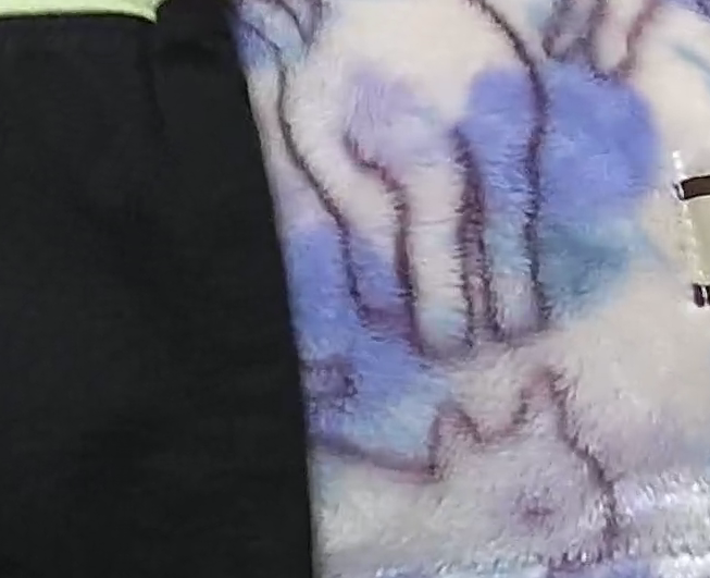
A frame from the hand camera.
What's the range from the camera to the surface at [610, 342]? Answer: 0.110 metres.
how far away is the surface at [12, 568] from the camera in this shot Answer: 0.100 metres.
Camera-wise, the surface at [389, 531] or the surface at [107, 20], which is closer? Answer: The surface at [389, 531].
